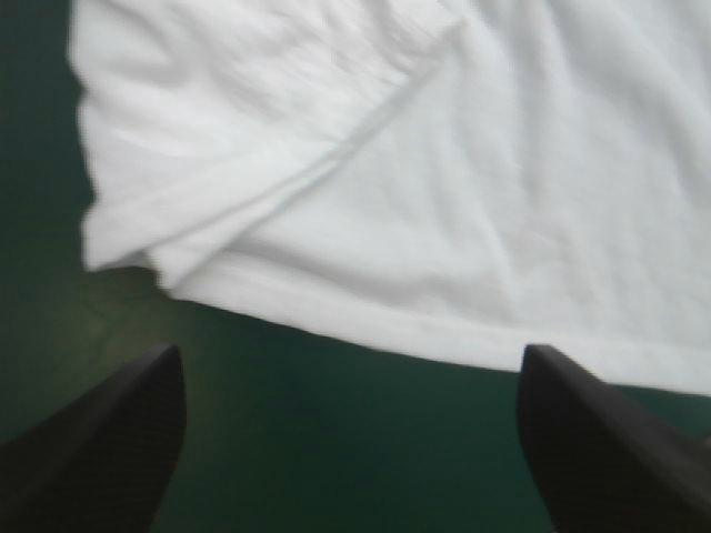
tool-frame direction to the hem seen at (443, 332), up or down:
Down.
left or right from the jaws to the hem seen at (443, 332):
Right.
